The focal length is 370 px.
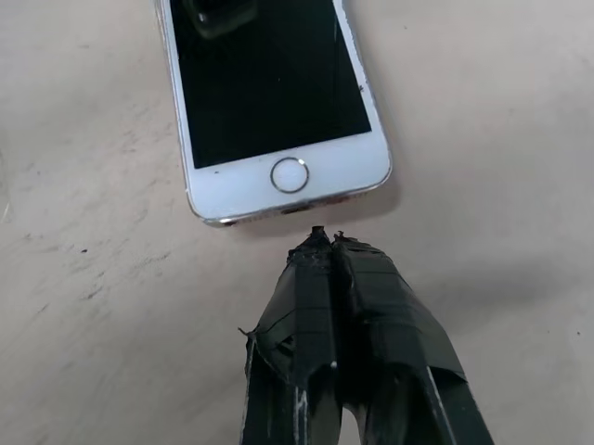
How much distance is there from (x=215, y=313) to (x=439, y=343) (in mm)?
69

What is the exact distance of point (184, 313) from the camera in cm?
11.1

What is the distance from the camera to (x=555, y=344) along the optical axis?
106mm

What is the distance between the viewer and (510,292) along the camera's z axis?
10.9cm

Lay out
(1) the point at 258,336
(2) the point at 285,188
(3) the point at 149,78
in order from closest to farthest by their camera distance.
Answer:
1. (1) the point at 258,336
2. (2) the point at 285,188
3. (3) the point at 149,78

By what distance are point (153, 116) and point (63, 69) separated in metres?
0.037

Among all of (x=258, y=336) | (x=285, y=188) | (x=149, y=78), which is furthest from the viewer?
(x=149, y=78)

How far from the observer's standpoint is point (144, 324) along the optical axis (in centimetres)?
11.1

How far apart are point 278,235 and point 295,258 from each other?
32 millimetres

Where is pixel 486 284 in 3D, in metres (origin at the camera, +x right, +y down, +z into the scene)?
(0.059, 0.019, 0.110)

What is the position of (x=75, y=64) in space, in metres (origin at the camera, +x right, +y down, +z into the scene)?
(-0.075, -0.055, 0.126)

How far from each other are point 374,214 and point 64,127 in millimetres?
107

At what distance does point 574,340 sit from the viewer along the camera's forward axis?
0.106 meters

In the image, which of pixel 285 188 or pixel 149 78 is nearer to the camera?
pixel 285 188

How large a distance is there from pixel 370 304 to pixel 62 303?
9.8 cm

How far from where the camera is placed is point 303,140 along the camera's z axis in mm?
106

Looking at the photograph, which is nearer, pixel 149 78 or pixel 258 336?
pixel 258 336

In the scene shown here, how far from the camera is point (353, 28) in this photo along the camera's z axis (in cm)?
12.5

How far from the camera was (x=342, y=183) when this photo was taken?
10.4 cm

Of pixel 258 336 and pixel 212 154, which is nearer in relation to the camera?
pixel 258 336

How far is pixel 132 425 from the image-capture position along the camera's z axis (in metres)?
0.106

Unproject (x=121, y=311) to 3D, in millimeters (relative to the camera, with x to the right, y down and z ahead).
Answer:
(-53, 28, 112)

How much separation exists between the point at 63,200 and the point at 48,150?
0.018 m
